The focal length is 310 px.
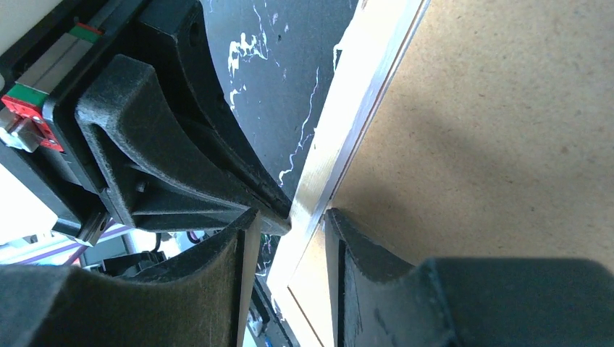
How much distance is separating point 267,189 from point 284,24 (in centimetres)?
8.4

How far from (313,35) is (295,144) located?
0.209 ft

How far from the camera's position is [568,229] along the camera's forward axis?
0.240 ft

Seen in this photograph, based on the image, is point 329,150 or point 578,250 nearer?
point 578,250

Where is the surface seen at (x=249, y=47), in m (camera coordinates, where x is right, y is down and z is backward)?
(-0.036, -0.081, -0.195)

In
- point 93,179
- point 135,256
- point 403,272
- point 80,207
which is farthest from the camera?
point 135,256

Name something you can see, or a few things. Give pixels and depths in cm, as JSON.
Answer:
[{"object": "backing board", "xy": [507, 131], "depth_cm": 7.7}]

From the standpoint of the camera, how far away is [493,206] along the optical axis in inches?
3.39

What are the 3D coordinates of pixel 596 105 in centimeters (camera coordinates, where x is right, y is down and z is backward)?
(5.9, -1.5, -6.3)

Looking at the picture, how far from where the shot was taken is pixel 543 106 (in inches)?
2.74

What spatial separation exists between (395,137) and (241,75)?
0.145m

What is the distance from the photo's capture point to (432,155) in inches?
3.78

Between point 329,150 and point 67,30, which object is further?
point 329,150

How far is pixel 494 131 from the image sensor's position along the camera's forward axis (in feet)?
0.261

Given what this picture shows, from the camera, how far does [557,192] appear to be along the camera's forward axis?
73 mm

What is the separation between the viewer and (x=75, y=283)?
34 millimetres

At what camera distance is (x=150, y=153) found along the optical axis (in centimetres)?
9.5
